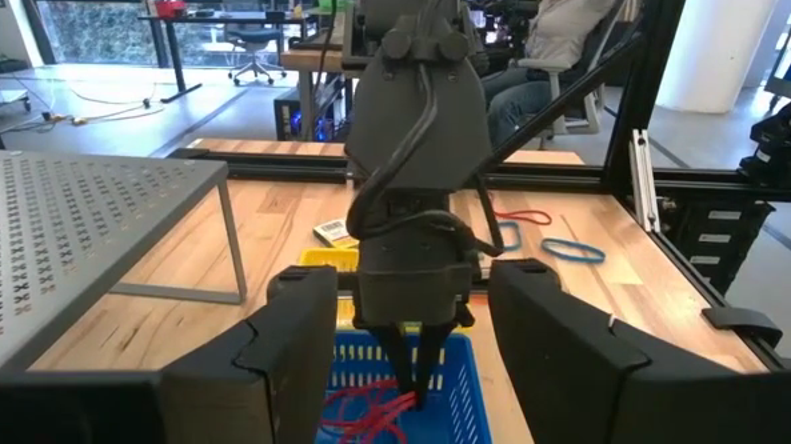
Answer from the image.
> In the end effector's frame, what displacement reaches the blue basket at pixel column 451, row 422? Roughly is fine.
43 millimeters to the right, 203 millimeters down, 149 millimeters forward.
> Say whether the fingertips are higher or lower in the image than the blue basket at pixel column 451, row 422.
Higher.
